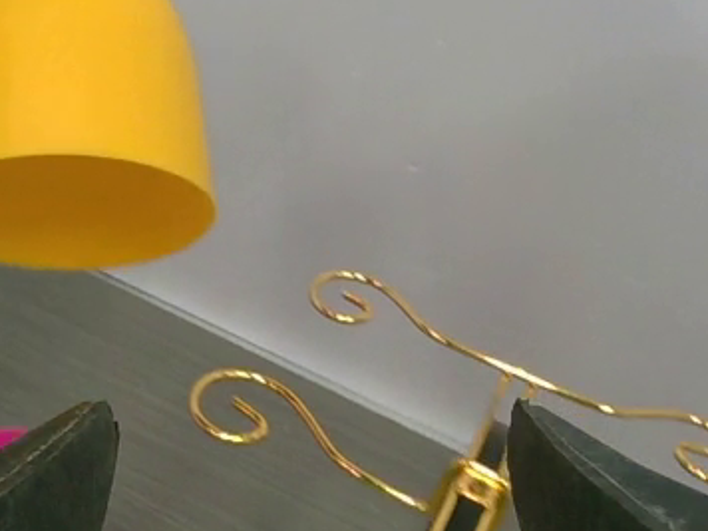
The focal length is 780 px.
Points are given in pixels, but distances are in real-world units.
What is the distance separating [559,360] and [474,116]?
0.725 feet

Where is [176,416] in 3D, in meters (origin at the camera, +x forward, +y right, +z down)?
(0.669, -0.156, 0.132)

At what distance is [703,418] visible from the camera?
0.639 m

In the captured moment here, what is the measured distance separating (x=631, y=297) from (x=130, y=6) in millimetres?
500

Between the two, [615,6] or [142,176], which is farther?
[615,6]

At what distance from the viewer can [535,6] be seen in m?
0.558

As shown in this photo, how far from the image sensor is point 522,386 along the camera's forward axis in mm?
694

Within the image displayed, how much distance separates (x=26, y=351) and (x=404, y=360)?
1.135 ft

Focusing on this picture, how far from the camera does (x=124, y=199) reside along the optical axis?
0.715 feet

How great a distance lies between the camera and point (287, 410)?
2.327ft

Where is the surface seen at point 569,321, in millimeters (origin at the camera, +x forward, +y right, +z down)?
(650, 177, 47)

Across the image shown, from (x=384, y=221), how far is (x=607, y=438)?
27.3 centimetres

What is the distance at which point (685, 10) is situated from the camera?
52.4 cm

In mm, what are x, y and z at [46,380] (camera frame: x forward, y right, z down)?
(666, -269, 101)

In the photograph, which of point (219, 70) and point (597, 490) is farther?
point (219, 70)

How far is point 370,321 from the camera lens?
726 millimetres

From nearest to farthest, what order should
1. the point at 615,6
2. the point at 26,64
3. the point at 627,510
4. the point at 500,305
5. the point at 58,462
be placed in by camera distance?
the point at 627,510 → the point at 58,462 → the point at 26,64 → the point at 615,6 → the point at 500,305

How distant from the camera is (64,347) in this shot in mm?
706

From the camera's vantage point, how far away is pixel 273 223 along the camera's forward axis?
720 millimetres

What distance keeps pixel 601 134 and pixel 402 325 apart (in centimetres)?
24.3

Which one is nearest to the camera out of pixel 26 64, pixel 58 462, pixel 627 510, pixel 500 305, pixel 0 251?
pixel 627 510

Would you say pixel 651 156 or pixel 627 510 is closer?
pixel 627 510

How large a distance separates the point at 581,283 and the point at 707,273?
0.091 metres
